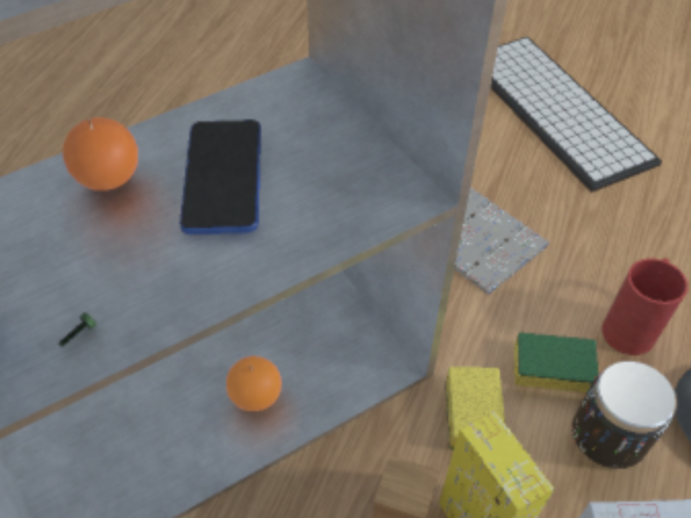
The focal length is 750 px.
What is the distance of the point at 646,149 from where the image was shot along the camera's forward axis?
3.930 ft

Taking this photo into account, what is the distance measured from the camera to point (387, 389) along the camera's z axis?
0.927 meters

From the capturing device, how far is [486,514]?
2.383 ft

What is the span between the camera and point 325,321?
0.990 meters

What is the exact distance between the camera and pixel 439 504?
84.6cm

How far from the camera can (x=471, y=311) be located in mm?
1017

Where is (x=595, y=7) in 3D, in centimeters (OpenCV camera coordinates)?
(46.8, -47.1, 146.4)

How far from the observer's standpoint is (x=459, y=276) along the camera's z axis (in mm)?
1055

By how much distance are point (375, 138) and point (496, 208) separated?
41.4 cm

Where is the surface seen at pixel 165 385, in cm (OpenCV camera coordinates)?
(-22.5, 15.9, 92.7)

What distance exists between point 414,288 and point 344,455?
0.215m

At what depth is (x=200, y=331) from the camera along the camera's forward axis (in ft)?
2.010
